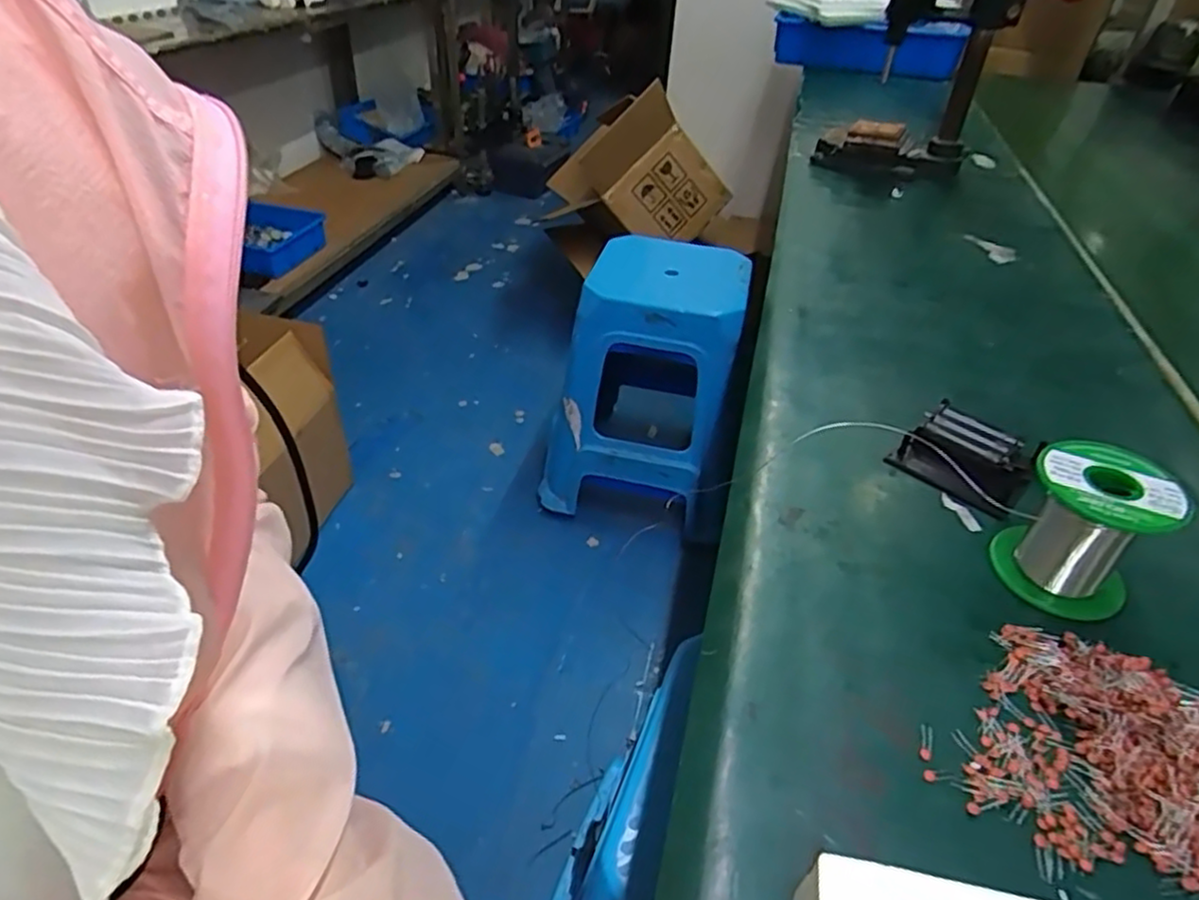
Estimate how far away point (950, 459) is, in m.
0.455
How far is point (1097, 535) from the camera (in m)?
0.348
